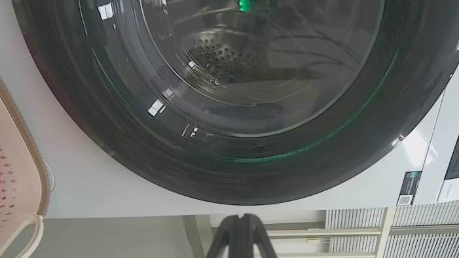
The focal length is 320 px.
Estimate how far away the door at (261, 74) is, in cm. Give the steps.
Actual size ≈ 45.6 cm
Edge pixels: (42, 74), (452, 74)
Size in pixels = 452 - 42 = 410 px
Distance = focal length · actual size / size in pixels = 320 · 45.6 / 410 = 35.6 cm
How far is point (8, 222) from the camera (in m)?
0.430
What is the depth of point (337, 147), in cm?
40.4
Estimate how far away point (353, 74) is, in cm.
37.1
